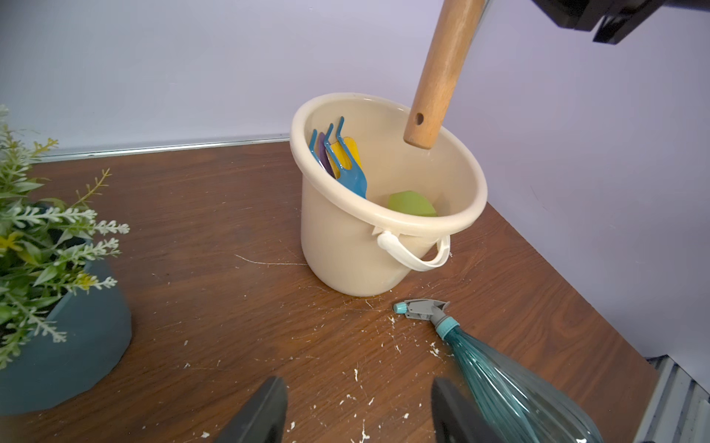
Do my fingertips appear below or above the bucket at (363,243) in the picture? Below.
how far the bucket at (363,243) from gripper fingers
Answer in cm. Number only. 15.9
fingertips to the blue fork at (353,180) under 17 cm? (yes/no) No.
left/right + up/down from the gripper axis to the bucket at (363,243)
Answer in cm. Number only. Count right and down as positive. [0.9, 2.9]
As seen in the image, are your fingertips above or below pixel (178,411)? Above.
